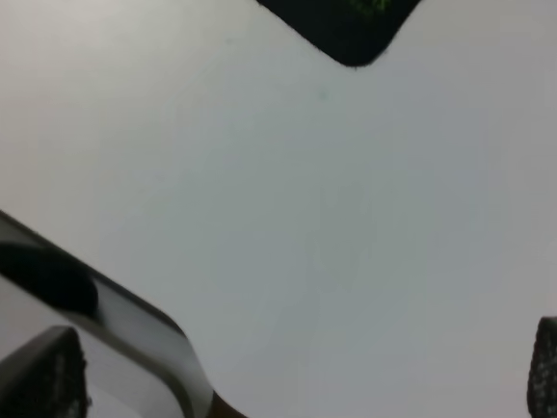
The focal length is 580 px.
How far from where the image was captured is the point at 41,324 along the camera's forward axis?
0.35m

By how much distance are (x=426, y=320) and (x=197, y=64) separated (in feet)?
0.66

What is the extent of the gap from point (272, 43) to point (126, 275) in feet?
0.53

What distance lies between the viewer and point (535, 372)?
0.12 metres

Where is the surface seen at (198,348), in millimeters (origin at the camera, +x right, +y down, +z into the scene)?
(-47, 82, 340)

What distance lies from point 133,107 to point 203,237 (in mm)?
87

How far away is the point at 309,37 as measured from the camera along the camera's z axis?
340mm

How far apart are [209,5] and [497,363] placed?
0.27 metres

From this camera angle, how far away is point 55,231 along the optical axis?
34.4 cm

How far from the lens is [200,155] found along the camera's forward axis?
0.34 m

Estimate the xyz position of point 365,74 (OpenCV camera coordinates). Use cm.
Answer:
(5.1, -7.8, 34.1)

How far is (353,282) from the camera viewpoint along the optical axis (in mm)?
339

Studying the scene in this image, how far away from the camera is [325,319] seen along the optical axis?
34.0cm

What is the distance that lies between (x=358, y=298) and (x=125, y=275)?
0.14 m

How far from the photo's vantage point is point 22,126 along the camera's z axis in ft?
1.13

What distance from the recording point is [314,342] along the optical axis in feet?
1.11

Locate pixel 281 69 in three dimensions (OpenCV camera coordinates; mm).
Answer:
(2, -81, 342)

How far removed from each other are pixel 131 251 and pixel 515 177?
22.7cm
